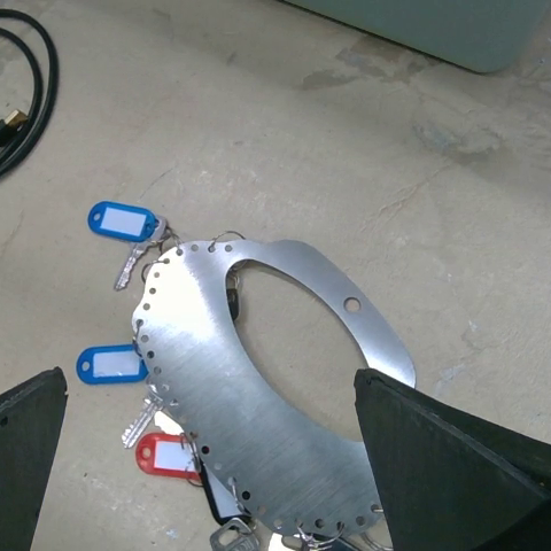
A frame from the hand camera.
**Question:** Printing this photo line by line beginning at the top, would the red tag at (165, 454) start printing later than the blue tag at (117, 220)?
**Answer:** yes

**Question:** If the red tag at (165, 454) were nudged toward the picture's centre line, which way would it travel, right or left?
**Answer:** right

